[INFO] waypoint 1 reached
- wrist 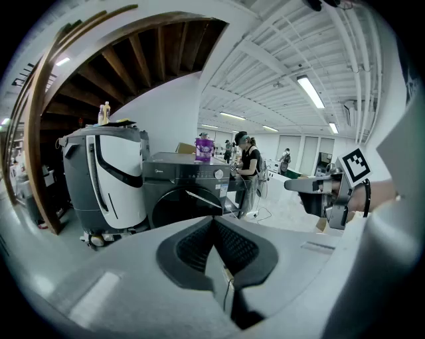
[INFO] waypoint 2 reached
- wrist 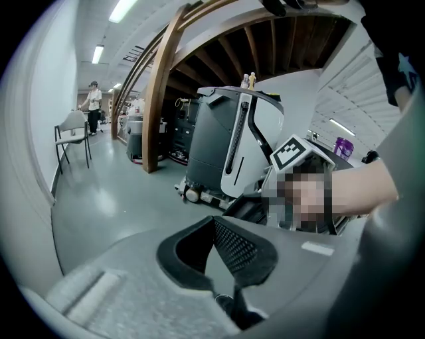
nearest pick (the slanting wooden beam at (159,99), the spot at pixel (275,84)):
the slanting wooden beam at (159,99)
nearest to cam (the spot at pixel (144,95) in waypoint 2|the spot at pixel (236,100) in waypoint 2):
the spot at pixel (236,100) in waypoint 2
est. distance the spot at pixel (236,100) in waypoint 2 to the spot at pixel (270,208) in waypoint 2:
26.9 inches
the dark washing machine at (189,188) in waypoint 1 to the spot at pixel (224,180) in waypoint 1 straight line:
10.5 inches
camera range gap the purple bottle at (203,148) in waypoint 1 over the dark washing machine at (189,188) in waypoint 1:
8.1 inches
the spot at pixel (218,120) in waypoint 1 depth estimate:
202.8 inches
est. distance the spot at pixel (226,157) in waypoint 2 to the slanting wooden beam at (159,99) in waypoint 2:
38.0 inches
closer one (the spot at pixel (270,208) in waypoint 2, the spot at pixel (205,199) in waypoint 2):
the spot at pixel (270,208) in waypoint 2
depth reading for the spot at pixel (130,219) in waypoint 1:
26.3 inches
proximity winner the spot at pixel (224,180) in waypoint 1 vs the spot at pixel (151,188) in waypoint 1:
the spot at pixel (151,188) in waypoint 1
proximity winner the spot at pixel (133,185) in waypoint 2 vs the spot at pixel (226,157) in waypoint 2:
the spot at pixel (226,157) in waypoint 2
